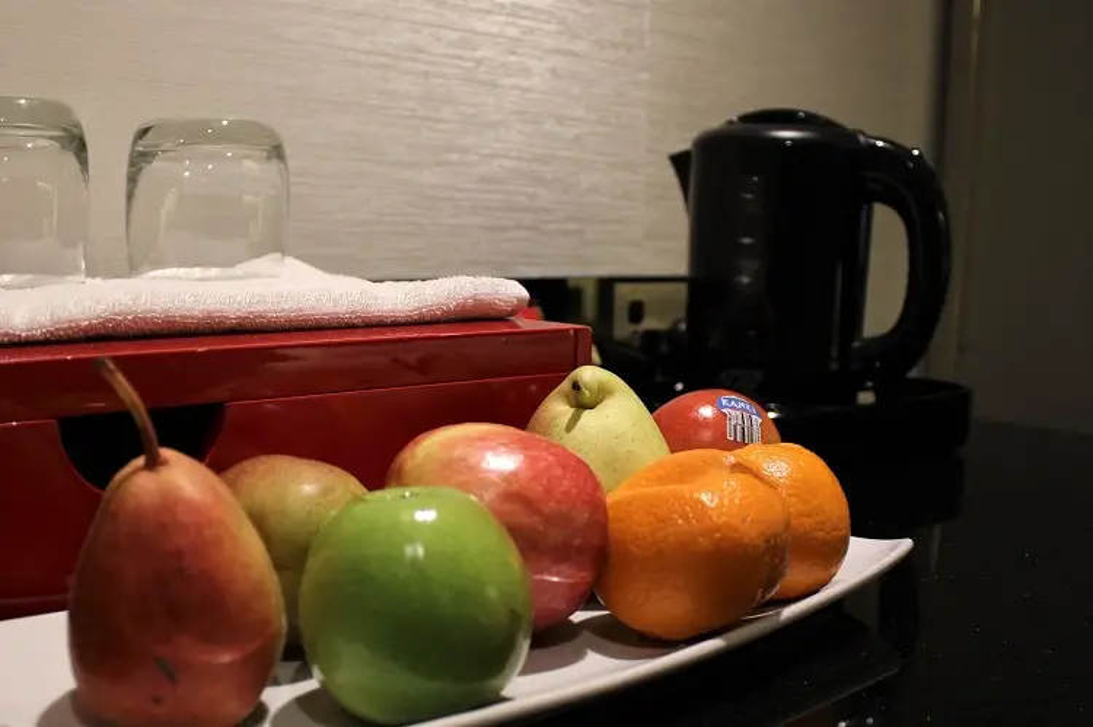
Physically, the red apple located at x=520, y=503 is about 80 millimeters in length.
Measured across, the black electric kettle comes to 174 millimeters.
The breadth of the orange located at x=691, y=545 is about 73 millimeters.
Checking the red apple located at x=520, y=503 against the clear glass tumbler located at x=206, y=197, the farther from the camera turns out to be the clear glass tumbler.
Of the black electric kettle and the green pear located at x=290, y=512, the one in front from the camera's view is the green pear.
